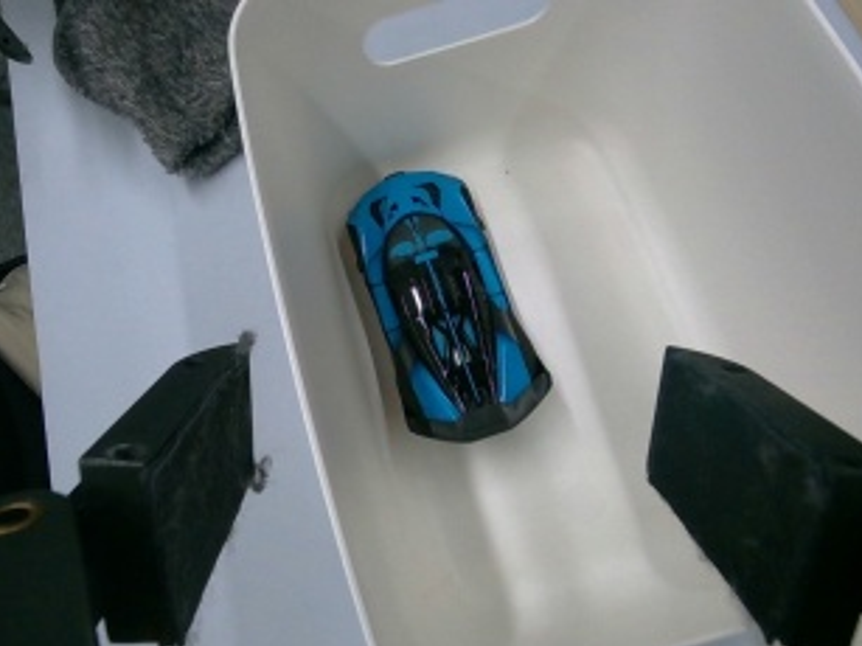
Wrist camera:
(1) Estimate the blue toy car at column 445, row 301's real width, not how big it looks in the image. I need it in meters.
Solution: I'd estimate 0.063 m.
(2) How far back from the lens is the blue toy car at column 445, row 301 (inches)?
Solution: 11.4 in, roughly.
